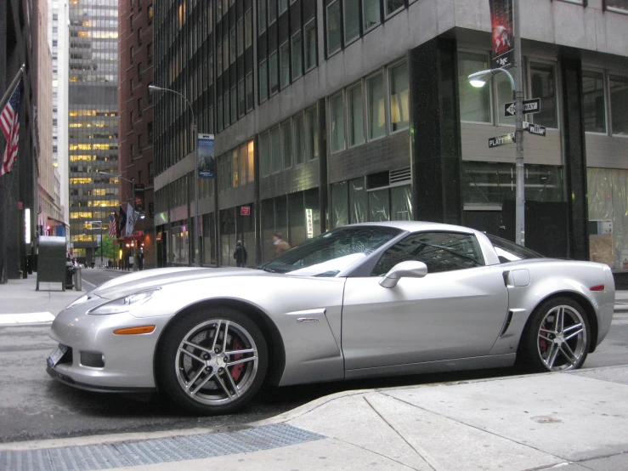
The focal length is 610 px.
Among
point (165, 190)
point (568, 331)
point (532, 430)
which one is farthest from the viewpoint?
point (165, 190)

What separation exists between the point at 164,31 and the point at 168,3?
10.2ft

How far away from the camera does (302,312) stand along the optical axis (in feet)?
14.4

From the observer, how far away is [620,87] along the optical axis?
21.4 metres

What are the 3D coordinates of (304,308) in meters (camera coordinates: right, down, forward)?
(-0.07, 0.53, 4.40)

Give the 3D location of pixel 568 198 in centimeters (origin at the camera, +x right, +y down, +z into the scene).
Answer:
(820, -119, 1948)

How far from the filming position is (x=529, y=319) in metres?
5.29

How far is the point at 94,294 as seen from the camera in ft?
15.7

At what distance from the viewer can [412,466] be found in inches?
118

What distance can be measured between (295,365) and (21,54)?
33014 millimetres

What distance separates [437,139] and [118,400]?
14.3 m

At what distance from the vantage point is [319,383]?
5309 mm

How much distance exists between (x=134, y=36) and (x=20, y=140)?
42720mm

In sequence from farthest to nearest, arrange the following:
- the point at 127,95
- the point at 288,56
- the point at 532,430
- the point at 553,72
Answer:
the point at 127,95 → the point at 288,56 → the point at 553,72 → the point at 532,430

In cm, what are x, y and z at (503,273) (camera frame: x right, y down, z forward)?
(164, 33, 525)

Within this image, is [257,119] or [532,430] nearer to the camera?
[532,430]

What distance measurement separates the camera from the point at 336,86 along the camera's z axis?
2284cm

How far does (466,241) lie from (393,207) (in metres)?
14.0

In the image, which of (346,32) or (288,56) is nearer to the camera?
(346,32)

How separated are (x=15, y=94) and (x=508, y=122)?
16971mm

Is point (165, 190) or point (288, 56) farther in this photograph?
point (165, 190)

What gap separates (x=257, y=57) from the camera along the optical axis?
31438 millimetres

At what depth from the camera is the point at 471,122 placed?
18.1 m
